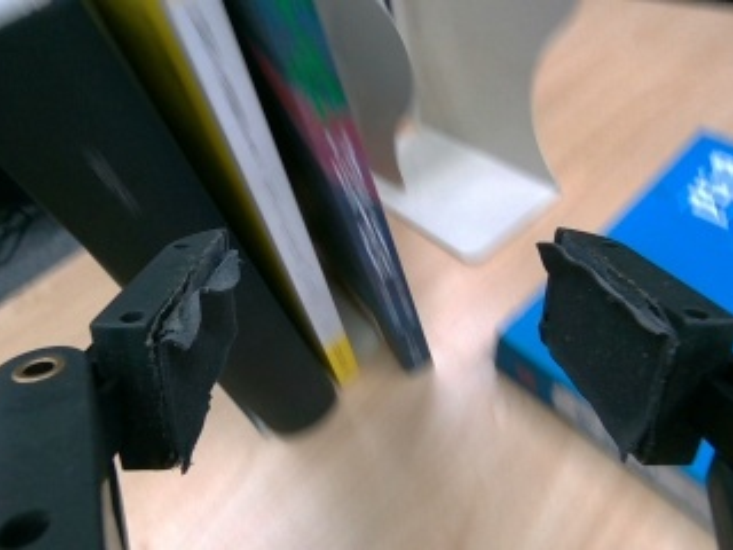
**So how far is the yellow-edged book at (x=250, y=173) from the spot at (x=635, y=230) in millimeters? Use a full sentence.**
The distance separating the yellow-edged book at (x=250, y=173) and the spot at (x=635, y=230) is roughly 200 mm.

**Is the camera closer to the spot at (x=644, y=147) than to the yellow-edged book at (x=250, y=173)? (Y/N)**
N

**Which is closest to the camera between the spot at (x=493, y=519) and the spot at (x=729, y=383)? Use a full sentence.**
Of the spot at (x=493, y=519) and the spot at (x=729, y=383), nearest the camera position is the spot at (x=729, y=383).

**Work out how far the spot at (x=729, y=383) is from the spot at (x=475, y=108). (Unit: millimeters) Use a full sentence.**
The actual distance between the spot at (x=729, y=383) and the spot at (x=475, y=108) is close to 302 mm.

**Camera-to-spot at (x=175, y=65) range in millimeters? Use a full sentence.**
The range from the camera to the spot at (x=175, y=65) is 135 mm.

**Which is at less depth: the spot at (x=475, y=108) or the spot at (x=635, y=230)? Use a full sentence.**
Between the spot at (x=475, y=108) and the spot at (x=635, y=230), the lens is nearest to the spot at (x=635, y=230).

